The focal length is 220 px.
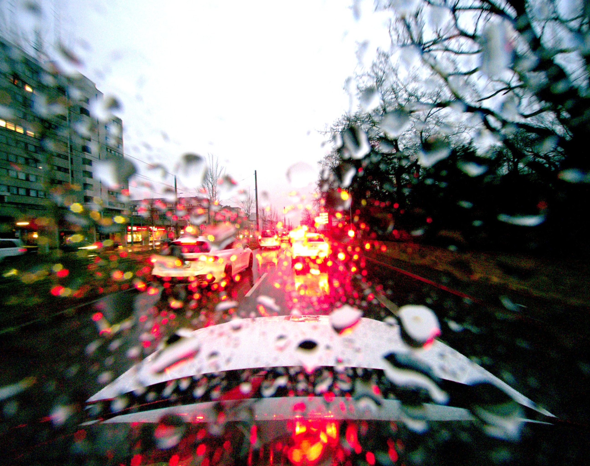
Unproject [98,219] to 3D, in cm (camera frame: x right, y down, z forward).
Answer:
(-3607, -220, 3973)

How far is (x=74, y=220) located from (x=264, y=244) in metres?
36.8

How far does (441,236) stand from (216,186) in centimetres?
1375

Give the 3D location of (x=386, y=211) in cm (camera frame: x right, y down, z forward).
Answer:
(730, -167, 1843)

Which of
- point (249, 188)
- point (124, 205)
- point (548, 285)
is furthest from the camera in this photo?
point (124, 205)

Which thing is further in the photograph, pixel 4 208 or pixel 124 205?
pixel 124 205

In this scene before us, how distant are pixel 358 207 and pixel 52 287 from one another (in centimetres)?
1719

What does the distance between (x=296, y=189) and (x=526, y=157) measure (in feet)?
134

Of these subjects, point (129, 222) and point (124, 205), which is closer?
point (129, 222)

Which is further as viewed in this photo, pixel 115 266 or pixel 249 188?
pixel 249 188

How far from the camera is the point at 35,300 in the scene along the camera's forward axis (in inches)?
196

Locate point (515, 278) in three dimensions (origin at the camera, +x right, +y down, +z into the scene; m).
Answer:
(4.69, 1.00, 4.79)

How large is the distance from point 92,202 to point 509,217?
6907 cm

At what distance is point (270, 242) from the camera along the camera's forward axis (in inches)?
804

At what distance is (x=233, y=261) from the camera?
687 centimetres

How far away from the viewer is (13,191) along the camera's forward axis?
132 feet

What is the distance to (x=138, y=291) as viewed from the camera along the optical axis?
4.98 m

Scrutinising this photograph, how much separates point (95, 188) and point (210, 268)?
2544 inches

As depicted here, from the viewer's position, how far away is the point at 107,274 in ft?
28.3

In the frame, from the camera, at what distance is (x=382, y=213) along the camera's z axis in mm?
15308

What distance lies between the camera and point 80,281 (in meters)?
7.34

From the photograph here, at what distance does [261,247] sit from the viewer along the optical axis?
20.4m

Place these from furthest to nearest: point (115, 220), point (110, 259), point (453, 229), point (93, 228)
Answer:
point (115, 220), point (93, 228), point (110, 259), point (453, 229)
